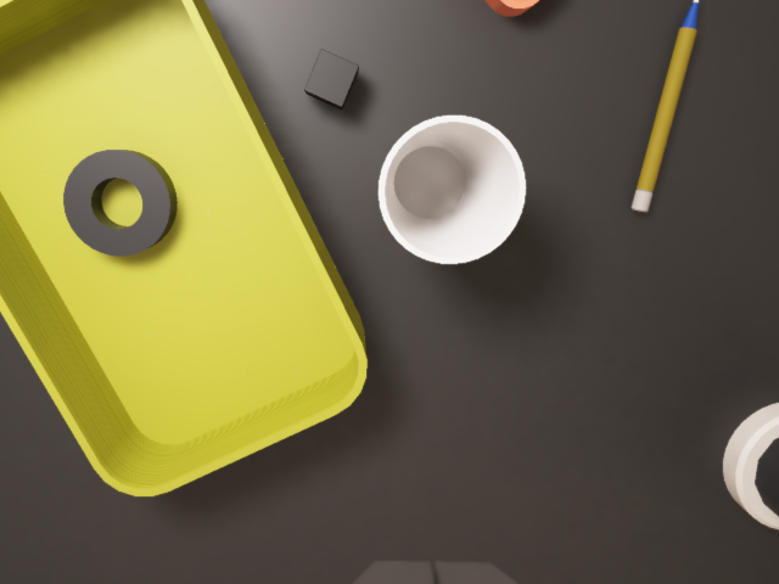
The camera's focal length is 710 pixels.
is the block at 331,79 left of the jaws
yes
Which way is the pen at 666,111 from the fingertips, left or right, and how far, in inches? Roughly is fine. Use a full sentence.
The side offset from the fingertips to the pen at 666,111 works out to 7 inches to the right.
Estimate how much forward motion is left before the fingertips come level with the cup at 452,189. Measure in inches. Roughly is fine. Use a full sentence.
Projected onto the approach axis, the distance from the fingertips to the cup at 452,189 comes to 15 inches.
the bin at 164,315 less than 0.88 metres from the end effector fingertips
yes
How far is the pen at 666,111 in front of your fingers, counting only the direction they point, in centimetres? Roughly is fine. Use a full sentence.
In the gripper's forward direction, the gap from the tips to the pen at 666,111 measures 38 centimetres.
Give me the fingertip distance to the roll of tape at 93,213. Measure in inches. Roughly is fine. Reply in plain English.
Straight-line range from the fingertips to the roll of tape at 93,213: 16 inches.
